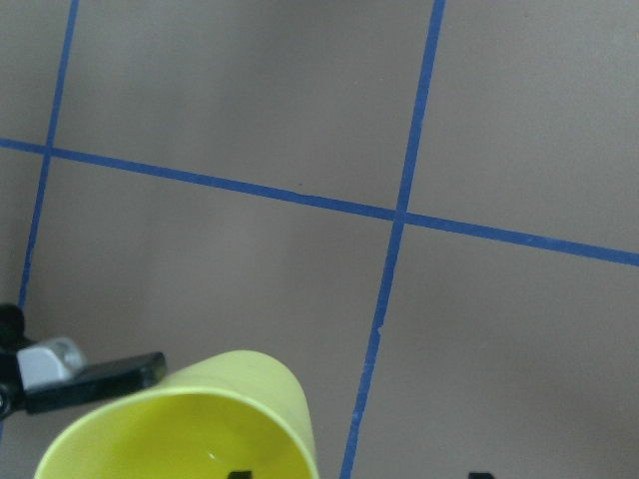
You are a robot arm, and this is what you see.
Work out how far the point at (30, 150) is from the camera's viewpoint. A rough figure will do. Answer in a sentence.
Measured from the camera, the point at (30, 150) is 52 cm away.
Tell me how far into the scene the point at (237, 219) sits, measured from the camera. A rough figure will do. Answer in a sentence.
The camera depth at the point at (237, 219) is 46 cm.
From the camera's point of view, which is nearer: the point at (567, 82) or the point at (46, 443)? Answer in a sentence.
Of the point at (567, 82) and the point at (46, 443), the shallower in depth is the point at (567, 82).
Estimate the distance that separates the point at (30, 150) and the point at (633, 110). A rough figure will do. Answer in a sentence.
As the crow flies, the point at (30, 150) to the point at (633, 110) is 60 cm.
